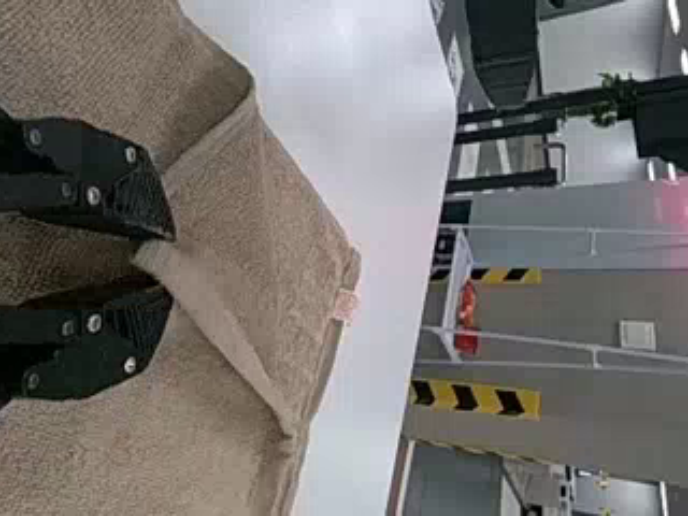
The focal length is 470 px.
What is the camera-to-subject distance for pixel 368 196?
1.494ft

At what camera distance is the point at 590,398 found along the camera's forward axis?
184.5 cm

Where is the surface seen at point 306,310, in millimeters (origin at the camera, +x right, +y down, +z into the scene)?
(-27, 37, 327)

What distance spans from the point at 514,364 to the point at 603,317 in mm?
452

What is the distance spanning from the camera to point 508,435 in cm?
223.0

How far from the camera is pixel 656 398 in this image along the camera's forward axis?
175.2 centimetres

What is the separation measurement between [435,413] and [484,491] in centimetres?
337.4

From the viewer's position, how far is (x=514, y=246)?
7.643ft

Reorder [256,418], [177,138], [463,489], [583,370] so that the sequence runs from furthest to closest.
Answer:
[463,489] → [583,370] → [256,418] → [177,138]

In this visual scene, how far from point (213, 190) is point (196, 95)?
49 mm

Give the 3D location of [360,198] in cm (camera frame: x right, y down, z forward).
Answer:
(1.5, -5.6, 43.9)

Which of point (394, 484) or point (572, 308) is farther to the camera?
point (394, 484)

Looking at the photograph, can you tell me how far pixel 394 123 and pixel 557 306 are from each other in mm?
1878

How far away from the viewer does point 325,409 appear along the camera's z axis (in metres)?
0.377

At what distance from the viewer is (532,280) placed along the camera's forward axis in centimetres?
225.3

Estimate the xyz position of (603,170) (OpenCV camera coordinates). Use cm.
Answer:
(312.3, -105.2, 566.4)

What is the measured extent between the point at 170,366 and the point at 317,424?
17.0 centimetres

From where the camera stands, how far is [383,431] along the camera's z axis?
1.534 ft

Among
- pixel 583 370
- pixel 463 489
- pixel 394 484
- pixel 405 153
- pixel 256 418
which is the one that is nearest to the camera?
pixel 256 418

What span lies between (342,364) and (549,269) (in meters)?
2.096

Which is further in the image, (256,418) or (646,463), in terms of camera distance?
(646,463)

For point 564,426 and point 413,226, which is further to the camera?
point 564,426

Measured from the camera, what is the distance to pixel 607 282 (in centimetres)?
210.4
